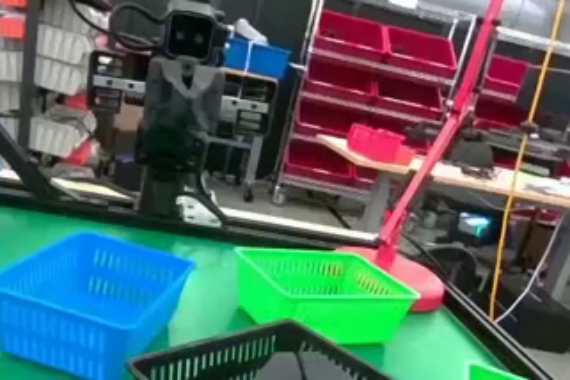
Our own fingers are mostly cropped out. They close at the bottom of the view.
How far forward, along the gripper's axis, is the black perforated plastic basket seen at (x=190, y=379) from the tips of the jaws?

Looks like 9.2 in.

In the gripper frame, how far must I translate up or down so I'm aligned with the black perforated plastic basket?

Just 5.5 in down.

To center the gripper on the black perforated plastic basket, go left or right?

Left, no doubt.

